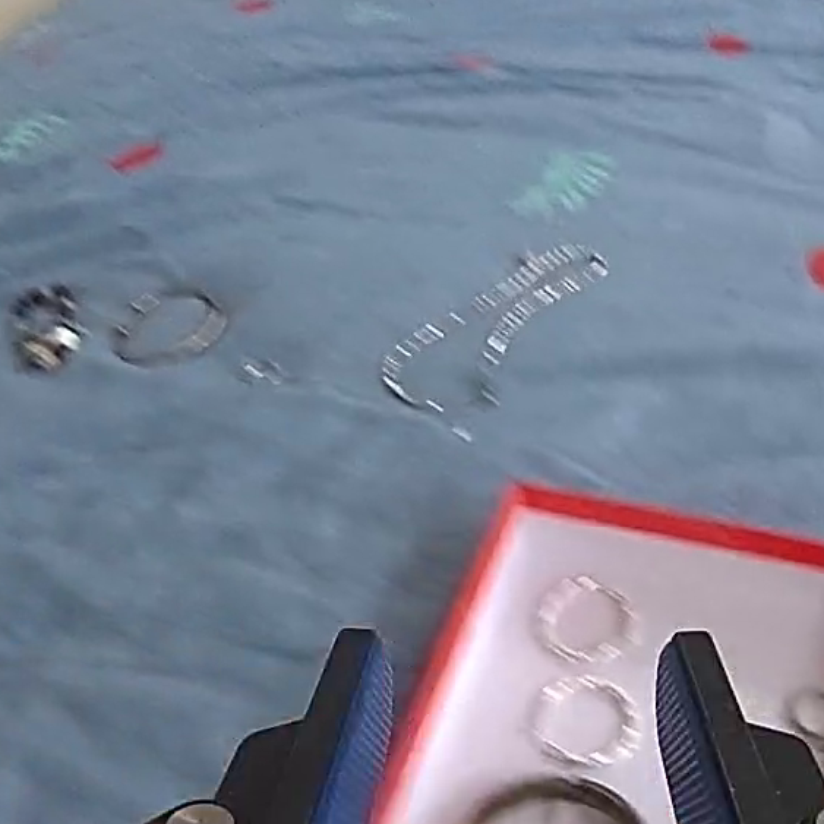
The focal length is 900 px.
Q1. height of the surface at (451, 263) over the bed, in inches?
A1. 0.0 in

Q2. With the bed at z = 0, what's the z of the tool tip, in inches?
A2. 8.4 in

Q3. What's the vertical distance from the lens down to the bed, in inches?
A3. 13.0 in

